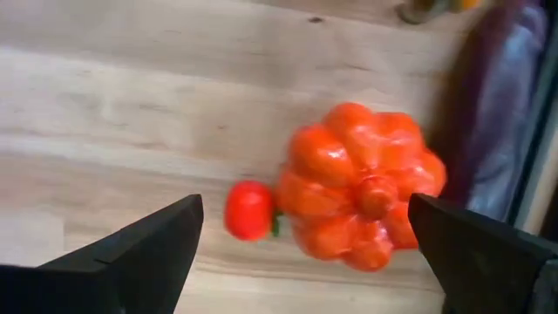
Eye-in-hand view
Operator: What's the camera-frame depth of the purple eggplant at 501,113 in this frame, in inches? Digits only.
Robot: 5.7
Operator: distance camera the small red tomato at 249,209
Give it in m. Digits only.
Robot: 0.163
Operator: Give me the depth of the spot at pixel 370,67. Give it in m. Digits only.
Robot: 0.164
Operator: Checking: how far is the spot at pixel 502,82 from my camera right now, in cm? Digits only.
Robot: 14.5
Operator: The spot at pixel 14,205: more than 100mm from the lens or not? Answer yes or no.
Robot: Yes
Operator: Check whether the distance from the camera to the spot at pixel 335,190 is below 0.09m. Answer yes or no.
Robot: No
